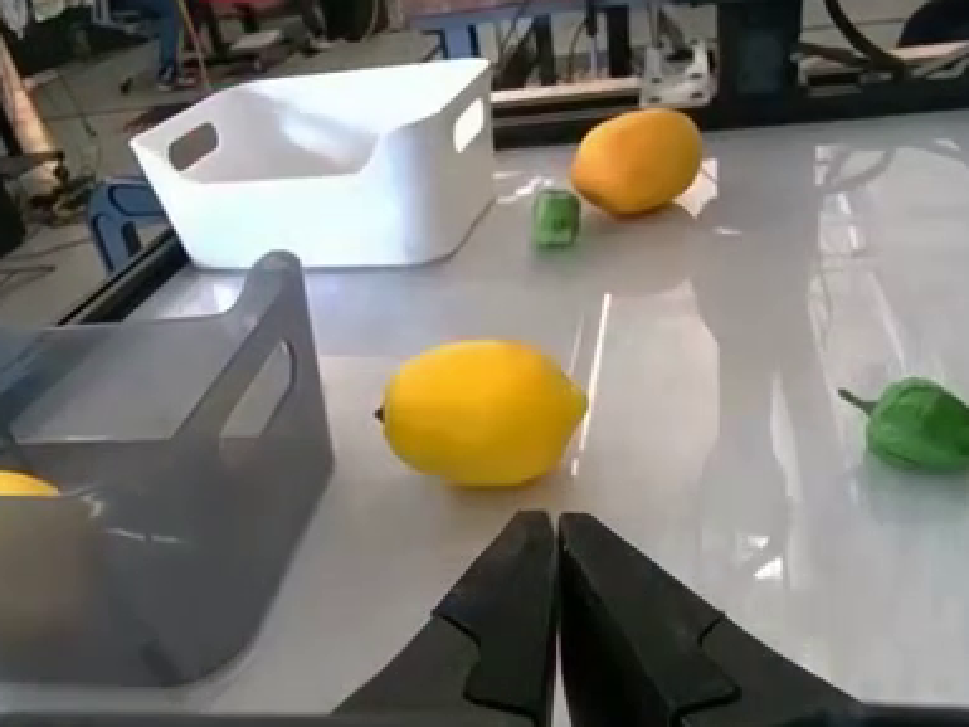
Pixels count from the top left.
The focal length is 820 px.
Prompt: From this camera angle, which side of the pepper at pixel (924, 428) should you search to find the lemon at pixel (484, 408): right or left?
Response: left

Prompt: If x runs from the photo's left edge rightward, is the lemon's x minus the pepper at pixel (924, 428)'s x negative?
Response: yes

